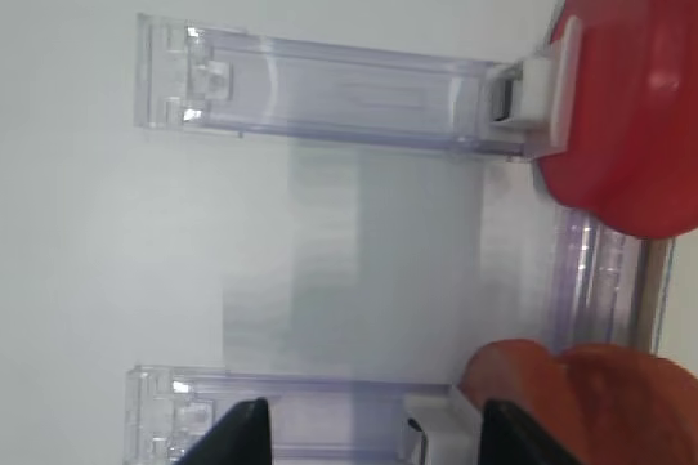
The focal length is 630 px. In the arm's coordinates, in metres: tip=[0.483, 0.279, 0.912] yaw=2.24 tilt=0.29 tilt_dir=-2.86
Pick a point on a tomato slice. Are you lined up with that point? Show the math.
Tomato slice: at (653, 113)
Where the gripper would land: (334, 315)
Gap right in the picture ≈ 0.090 m
Gap up in the picture ≈ 0.068 m
Picture right, in the arm's axes = (cos(yaw), sin(yaw)) = (cos(2.24), sin(2.24)) = (-0.620, 0.784)
Picture up, in the arm's axes = (-sin(yaw), cos(yaw)) = (-0.784, -0.620)
Move = gap right * picture right + gap up * picture up = 0.090 * (-0.620, 0.784) + 0.068 * (-0.784, -0.620) = (-0.109, 0.028) m
New position = tip + move = (0.483, 0.279) + (-0.109, 0.028) = (0.374, 0.307) m
Length of the move = sqrt((-0.109)^2 + 0.028^2) = 0.113 m
Lined up (within 0.02 m)? 0.113 >= 0.02, so no
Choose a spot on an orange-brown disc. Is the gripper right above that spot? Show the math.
Orange-brown disc: at (616, 438)
Where the gripper would land: (334, 315)
Gap right in the picture ≈ 0.088 m
Gap up in the picture ≈ -0.034 m
Picture right, in the arm's axes = (cos(yaw), sin(yaw)) = (cos(2.24), sin(2.24)) = (-0.620, 0.784)
Picture up, in the arm's axes = (-sin(yaw), cos(yaw)) = (-0.784, -0.620)
Move = gap right * picture right + gap up * picture up = 0.088 * (-0.620, 0.784) + (-0.034) * (-0.784, -0.620) = (-0.028, 0.090) m
New position = tip + move = (0.483, 0.279) + (-0.028, 0.090) = (0.455, 0.369) m
Length of the move = sqrt((-0.028)^2 + 0.090^2) = 0.094 m
Lined up (within 0.02 m)? 0.094 >= 0.02, so no
